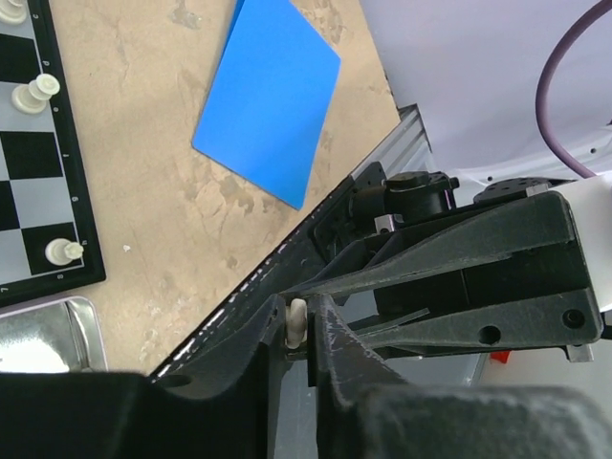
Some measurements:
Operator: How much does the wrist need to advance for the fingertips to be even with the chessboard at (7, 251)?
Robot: That'd be 8.4 centimetres.
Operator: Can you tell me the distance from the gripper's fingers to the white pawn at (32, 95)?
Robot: The fingertips are 23.1 centimetres from the white pawn at (32, 95).
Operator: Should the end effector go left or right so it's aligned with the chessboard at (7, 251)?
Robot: Left for the chessboard at (7, 251).
